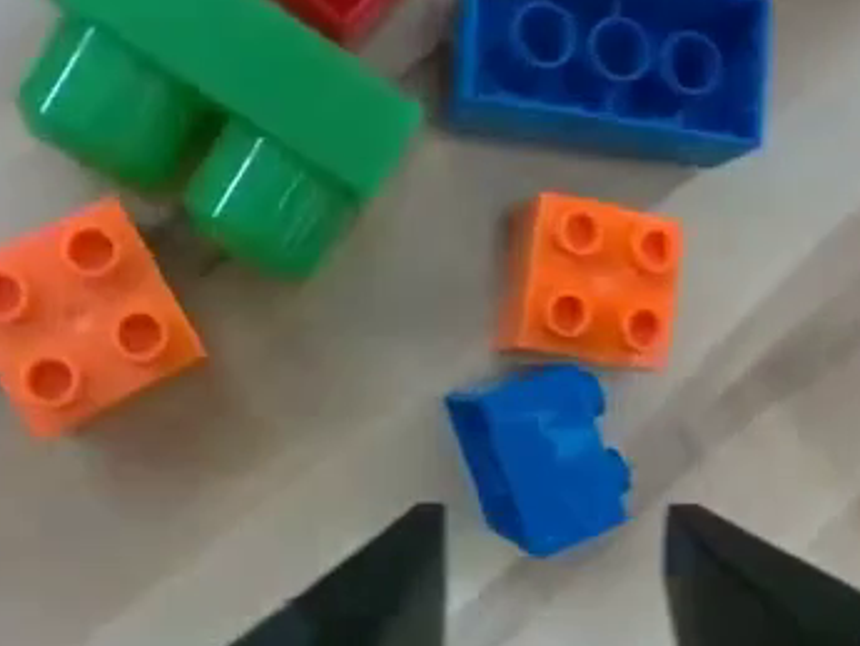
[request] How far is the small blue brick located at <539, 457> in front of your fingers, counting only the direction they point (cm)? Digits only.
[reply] 4
